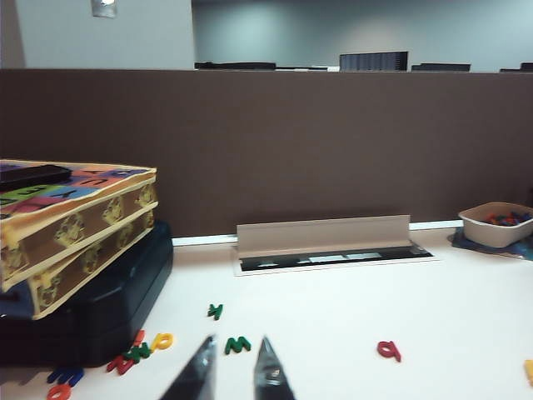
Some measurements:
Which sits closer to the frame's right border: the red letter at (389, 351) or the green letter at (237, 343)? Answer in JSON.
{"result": "the red letter"}
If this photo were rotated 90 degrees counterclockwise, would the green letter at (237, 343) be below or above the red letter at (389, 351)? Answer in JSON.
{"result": "below"}
